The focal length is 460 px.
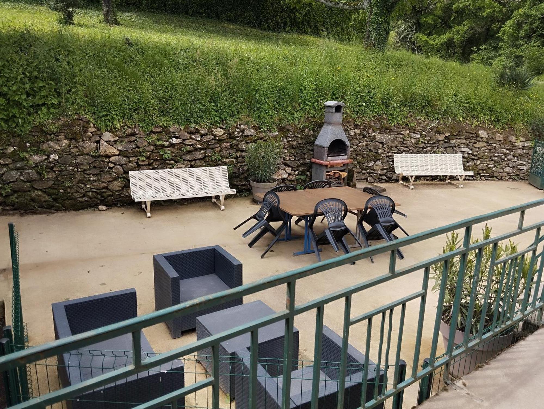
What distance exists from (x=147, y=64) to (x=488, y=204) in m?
7.88

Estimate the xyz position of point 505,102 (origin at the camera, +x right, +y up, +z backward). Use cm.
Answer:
(636, 278, -1265)

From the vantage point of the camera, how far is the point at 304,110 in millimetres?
10492

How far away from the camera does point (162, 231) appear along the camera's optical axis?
302 inches

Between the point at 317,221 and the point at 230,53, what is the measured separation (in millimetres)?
5201

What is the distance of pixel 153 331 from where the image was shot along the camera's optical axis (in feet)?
15.5

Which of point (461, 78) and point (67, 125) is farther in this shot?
point (461, 78)

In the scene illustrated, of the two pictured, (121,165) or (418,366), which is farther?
(121,165)

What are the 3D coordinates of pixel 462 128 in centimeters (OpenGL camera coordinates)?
(497, 200, -1214)

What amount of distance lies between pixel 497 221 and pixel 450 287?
5.56 metres

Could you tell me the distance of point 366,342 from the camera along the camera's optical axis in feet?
7.54

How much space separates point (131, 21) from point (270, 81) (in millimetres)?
8605

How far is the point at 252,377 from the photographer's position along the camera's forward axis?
1890mm

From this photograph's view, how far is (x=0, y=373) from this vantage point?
318 centimetres

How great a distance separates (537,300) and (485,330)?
86cm

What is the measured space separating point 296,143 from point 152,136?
3160 millimetres

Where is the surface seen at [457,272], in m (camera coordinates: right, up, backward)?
(1.59, -0.58, -3.99)

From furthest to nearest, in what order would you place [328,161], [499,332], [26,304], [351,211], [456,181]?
[456,181]
[328,161]
[351,211]
[26,304]
[499,332]

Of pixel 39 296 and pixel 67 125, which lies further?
pixel 67 125

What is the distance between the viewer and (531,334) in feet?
11.3

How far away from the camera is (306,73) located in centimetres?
1102

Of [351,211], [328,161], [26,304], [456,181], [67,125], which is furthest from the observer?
[456,181]

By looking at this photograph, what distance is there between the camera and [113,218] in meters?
8.27
